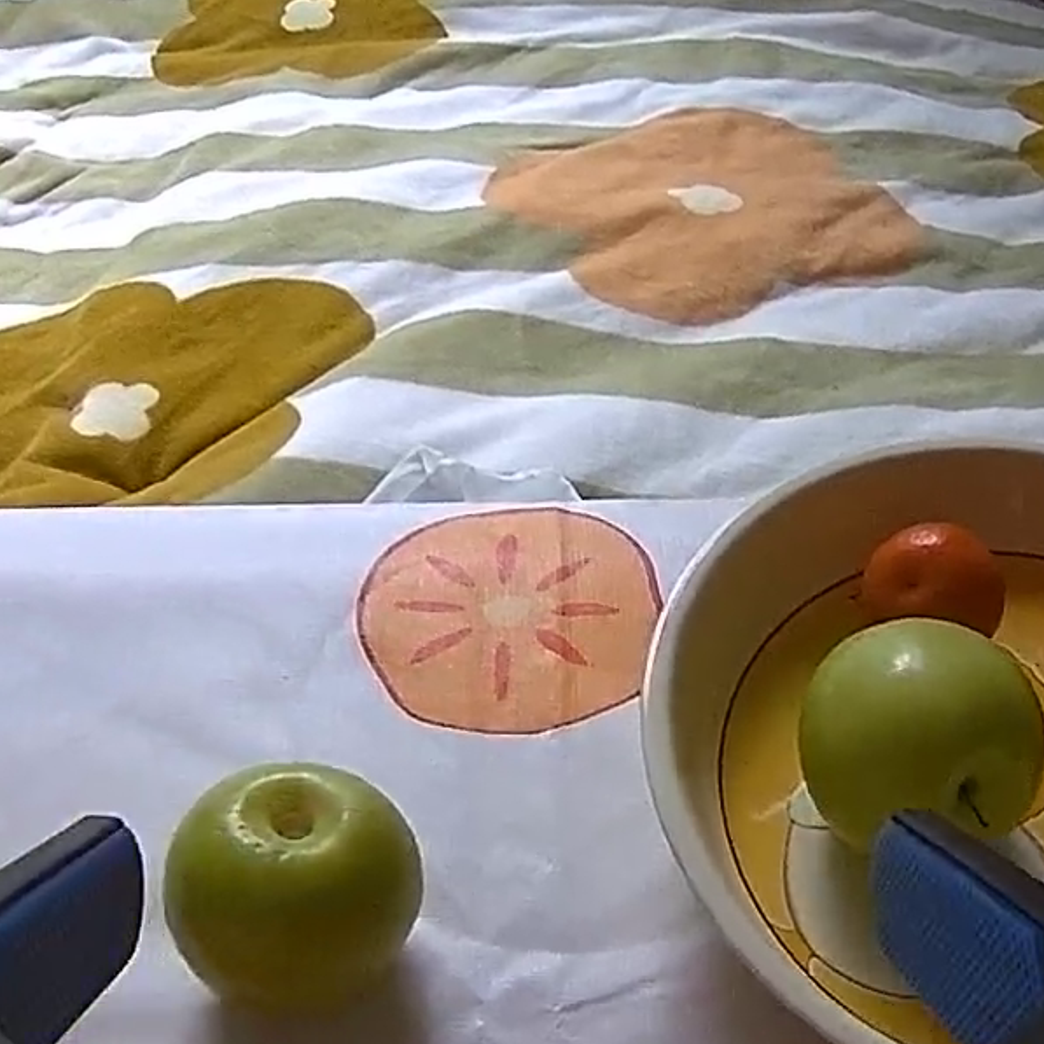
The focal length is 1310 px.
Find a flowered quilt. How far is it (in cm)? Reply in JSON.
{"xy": [630, 221], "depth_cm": 84.9}
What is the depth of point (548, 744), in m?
0.321
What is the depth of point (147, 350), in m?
0.764
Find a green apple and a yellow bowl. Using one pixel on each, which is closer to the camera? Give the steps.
Green apple: at (289, 883), depth ≈ 24.4 cm
Yellow bowl: at (756, 607), depth ≈ 32.9 cm
Compare the depths: 24.4 < 32.9
Closer: green apple
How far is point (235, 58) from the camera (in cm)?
107.8
